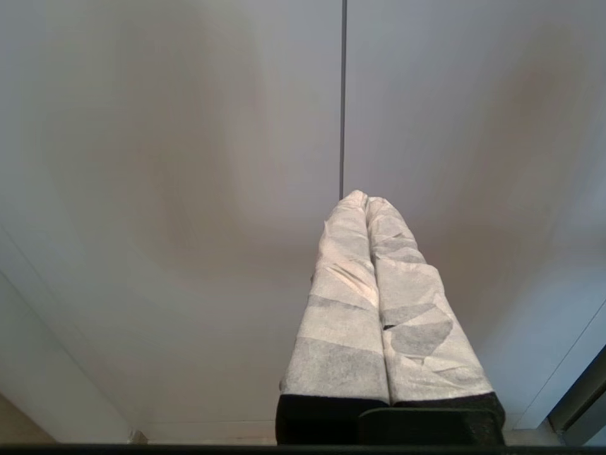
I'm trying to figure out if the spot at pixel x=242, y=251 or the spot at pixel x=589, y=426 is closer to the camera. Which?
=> the spot at pixel x=242, y=251
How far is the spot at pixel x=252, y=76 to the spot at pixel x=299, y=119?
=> ~6.9 centimetres
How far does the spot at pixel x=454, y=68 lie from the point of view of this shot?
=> ~42.8 centimetres
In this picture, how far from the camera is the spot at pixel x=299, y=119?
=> ~47.3 centimetres
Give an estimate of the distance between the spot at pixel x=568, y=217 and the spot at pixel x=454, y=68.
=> ~30.0 centimetres
